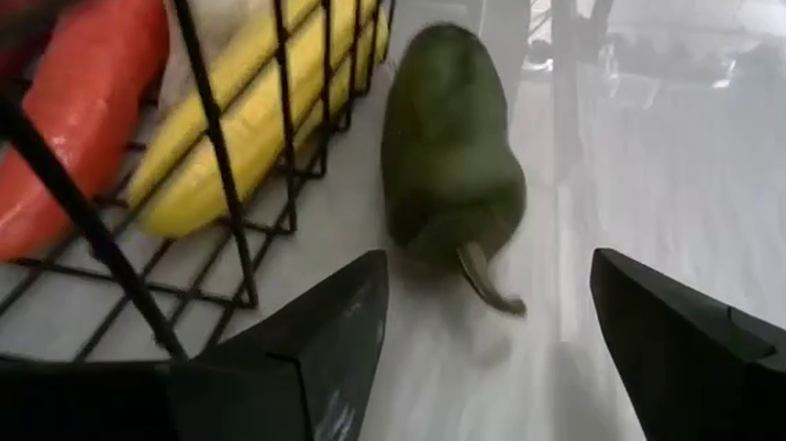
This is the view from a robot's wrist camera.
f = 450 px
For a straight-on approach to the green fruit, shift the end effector eight millimetres left and nineteen millimetres up.
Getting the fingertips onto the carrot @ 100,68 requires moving one hundred twenty-five millimetres left, forty-three millimetres up and fifty-seven millimetres forward.
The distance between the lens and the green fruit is one hundred twenty-seven millimetres.
